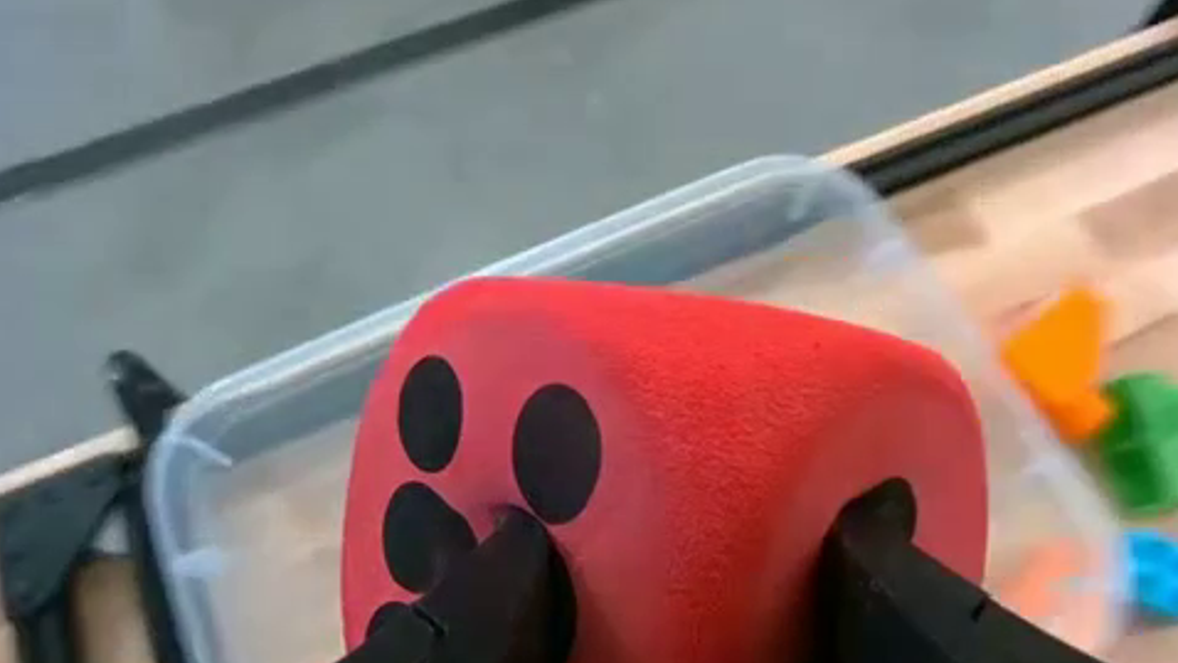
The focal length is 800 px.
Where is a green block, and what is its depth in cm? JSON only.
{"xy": [1164, 474], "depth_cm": 35.8}
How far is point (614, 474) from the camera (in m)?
0.09
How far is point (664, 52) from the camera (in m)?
1.65
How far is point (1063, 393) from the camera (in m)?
0.38
